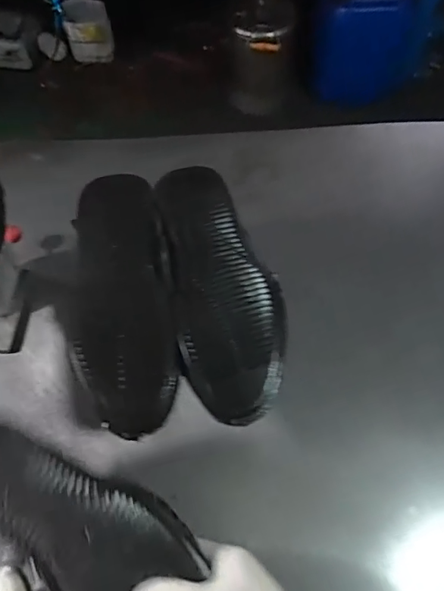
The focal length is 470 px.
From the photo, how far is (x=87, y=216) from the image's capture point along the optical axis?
1.679 feet

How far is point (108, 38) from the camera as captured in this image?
6.135 ft

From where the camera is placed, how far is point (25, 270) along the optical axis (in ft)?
2.248

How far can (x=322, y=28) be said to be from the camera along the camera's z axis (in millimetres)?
1730

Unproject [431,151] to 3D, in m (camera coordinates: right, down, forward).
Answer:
(0.373, -0.258, 0.838)

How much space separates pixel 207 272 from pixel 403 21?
1690 mm

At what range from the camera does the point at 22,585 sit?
0.417 metres

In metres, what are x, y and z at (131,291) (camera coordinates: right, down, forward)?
(-0.091, -0.004, 0.473)

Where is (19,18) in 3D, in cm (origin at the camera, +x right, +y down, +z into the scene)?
(-85.8, -117.3, 198.8)

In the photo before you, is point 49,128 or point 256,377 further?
point 49,128

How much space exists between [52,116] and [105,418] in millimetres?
1953

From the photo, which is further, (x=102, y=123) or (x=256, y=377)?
(x=102, y=123)

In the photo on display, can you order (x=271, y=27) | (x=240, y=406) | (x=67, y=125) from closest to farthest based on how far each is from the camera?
(x=240, y=406), (x=271, y=27), (x=67, y=125)

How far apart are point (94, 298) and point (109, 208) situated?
113 mm

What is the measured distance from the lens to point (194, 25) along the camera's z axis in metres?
1.729

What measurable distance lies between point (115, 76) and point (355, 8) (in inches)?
38.12

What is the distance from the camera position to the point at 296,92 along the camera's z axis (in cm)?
199.7

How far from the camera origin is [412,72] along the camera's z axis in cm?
190.7

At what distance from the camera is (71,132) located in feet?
6.867

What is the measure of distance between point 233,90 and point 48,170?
118.2cm

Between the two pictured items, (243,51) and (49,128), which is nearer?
(243,51)

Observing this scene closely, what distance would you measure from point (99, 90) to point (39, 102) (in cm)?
27.4

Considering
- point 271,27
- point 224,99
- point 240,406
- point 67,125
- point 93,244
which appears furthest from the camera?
point 67,125
